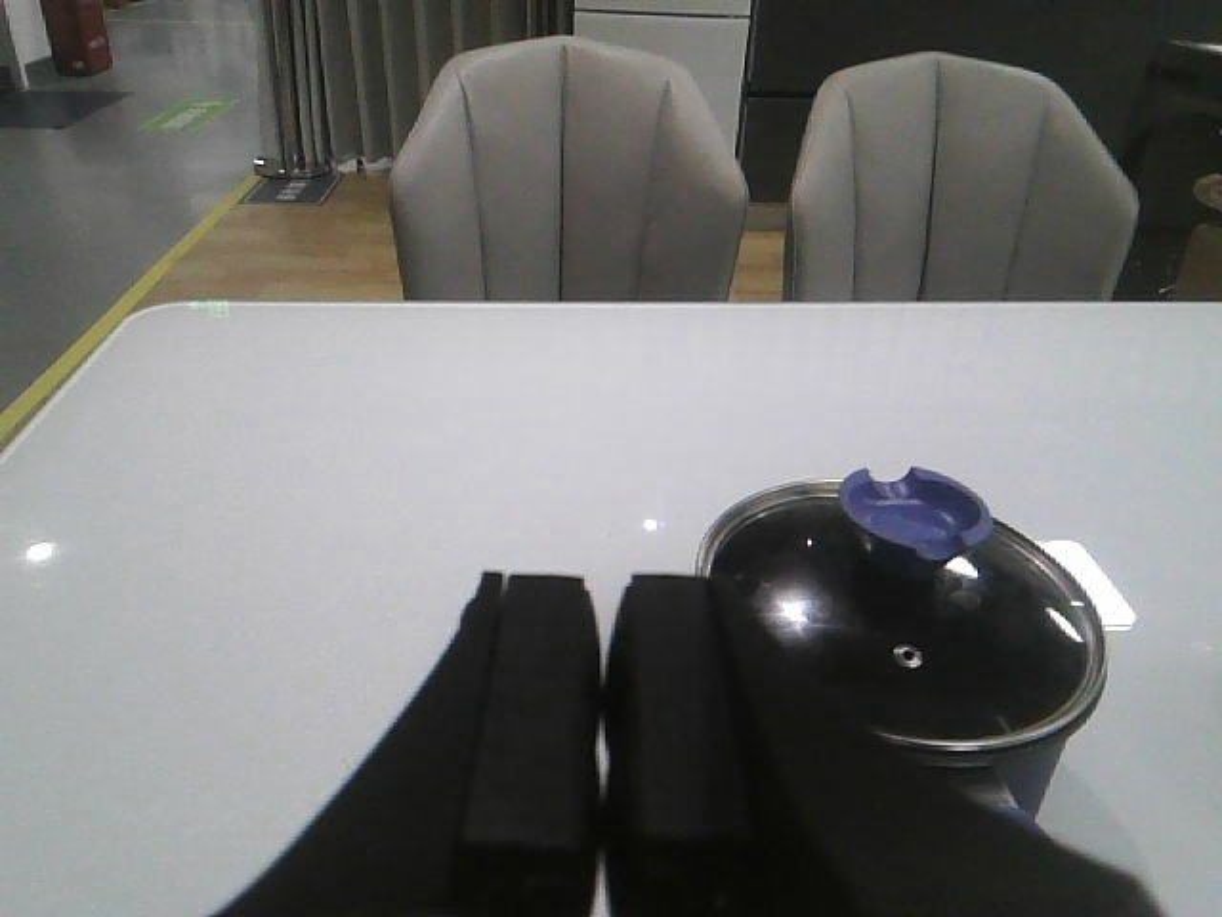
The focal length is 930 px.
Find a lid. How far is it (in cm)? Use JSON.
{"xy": [974, 650], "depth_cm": 38.0}
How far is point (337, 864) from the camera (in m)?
0.06
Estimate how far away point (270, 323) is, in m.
0.84
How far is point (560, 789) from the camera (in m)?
0.08
